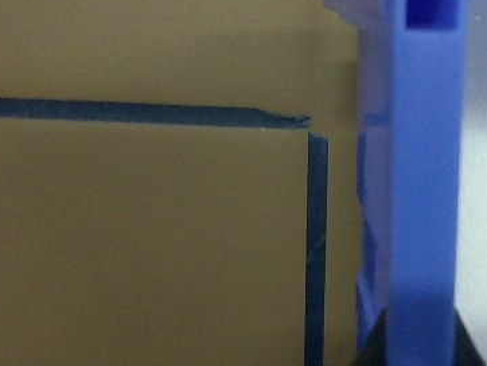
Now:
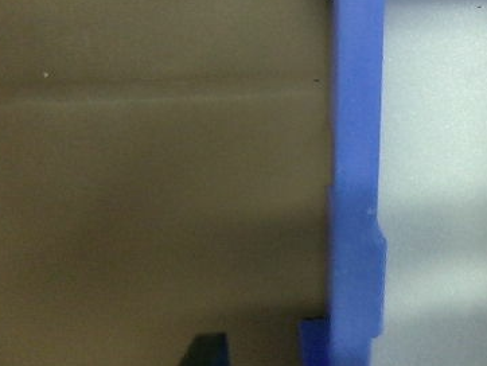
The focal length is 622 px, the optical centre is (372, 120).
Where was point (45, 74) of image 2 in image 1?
out of view
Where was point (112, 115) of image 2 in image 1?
out of view
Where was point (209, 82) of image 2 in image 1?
out of view
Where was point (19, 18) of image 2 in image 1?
out of view
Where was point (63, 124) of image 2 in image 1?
out of view
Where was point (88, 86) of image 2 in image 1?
out of view
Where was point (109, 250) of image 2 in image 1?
out of view
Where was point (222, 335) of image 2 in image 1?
on the gripper
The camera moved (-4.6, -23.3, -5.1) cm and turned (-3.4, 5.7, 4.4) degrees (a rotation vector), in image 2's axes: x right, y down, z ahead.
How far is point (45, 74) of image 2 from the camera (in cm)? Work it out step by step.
Match in image 1: out of view, so can't triangulate
Depth by eye ≈ 27.2 cm
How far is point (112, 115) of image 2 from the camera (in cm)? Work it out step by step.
Match in image 1: out of view, so can't triangulate
Depth by eye ≈ 28.0 cm
